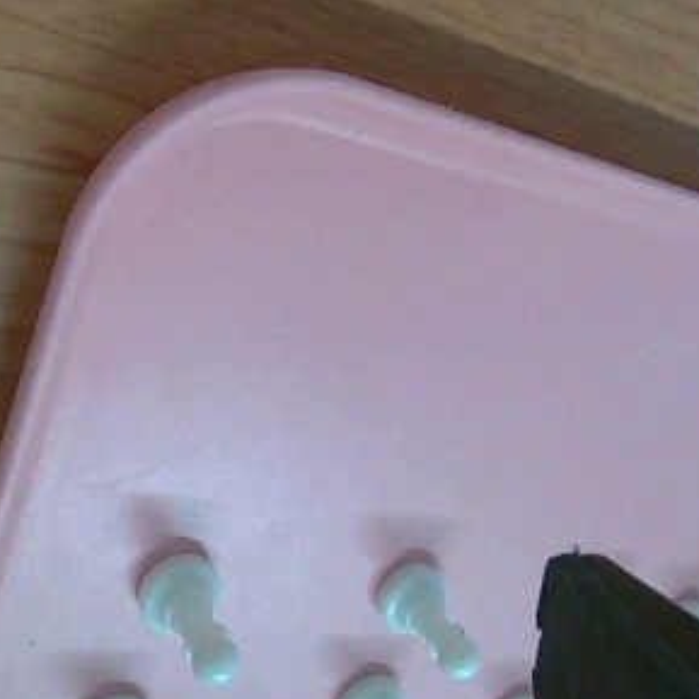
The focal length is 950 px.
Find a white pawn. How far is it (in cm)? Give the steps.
Position in the image: (180, 591)
Endpoints: (169, 560), (210, 684)
Span in the image = sqrt((210 - 169)**2 + (684 - 560)**2) = 131 px
Actual span ~ 2.3 cm
Depth = focal length * actual span / span in the image = 950 * 2.3 / 131 = 16.7 cm
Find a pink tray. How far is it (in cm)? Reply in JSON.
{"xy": [359, 325], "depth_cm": 17.0}
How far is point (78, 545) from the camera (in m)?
0.167
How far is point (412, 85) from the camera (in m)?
0.158
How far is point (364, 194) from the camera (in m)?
0.160
